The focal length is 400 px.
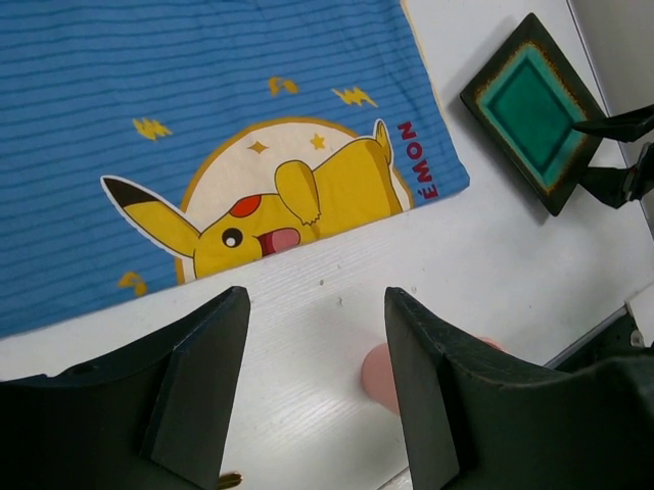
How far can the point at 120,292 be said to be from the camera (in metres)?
0.310

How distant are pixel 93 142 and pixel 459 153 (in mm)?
388

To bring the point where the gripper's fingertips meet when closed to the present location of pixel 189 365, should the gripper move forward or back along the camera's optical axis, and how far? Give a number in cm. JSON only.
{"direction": "back", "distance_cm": 5.9}

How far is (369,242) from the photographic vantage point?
41.7cm

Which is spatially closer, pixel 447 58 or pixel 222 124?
pixel 222 124

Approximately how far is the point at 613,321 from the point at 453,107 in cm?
38.2

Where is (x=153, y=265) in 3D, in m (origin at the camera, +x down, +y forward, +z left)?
(0.012, 0.323, 0.143)

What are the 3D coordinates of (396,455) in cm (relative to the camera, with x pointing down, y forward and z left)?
(20.5, 39.7, -6.7)

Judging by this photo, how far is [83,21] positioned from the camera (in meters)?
0.324

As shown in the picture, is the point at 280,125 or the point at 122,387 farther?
the point at 280,125

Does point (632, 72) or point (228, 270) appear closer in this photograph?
point (228, 270)

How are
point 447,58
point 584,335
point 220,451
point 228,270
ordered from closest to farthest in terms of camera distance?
point 220,451
point 228,270
point 447,58
point 584,335

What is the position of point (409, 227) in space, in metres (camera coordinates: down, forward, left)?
(-0.026, 0.441, -0.087)

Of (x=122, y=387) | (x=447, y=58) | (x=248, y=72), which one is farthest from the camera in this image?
(x=447, y=58)

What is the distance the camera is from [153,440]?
0.237 feet

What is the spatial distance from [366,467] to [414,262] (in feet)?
0.691

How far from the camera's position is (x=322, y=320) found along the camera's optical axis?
384 millimetres

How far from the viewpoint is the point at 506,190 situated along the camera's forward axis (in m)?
0.513

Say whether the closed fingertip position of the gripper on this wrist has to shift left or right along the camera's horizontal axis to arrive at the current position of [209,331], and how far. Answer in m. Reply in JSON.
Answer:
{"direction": "left", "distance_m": 0.026}

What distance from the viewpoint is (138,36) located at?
1.123ft

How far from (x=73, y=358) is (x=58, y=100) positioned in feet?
0.661

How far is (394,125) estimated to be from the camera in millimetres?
444

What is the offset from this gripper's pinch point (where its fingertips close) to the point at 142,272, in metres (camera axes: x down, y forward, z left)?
(0.001, 0.169, 0.144)

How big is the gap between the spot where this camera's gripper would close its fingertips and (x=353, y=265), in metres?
0.258

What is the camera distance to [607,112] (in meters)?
0.673

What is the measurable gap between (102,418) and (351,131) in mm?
396

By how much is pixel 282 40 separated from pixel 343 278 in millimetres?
248
